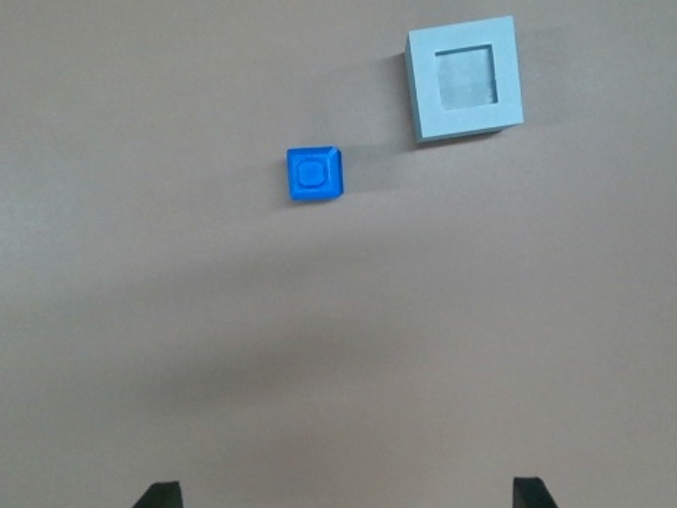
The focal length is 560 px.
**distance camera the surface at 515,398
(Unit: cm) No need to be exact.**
Approximately 59 cm

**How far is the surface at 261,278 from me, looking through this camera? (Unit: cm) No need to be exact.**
Approximately 60 cm

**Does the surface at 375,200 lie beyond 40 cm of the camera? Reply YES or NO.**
YES

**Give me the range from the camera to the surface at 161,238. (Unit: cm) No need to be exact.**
Approximately 60 cm

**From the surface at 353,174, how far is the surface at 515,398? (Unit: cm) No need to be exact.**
Approximately 30 cm

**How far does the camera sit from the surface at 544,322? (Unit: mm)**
Approximately 583 mm

